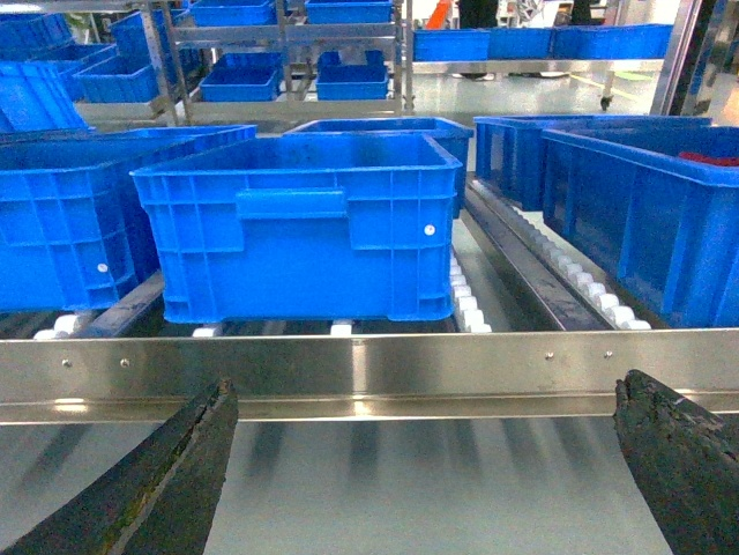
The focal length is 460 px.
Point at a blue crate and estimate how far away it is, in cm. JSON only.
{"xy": [291, 226], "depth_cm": 44.8}
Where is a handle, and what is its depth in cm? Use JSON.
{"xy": [255, 202], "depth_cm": 42.7}
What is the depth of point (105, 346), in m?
0.44
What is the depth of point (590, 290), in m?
0.52
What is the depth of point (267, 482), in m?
0.71
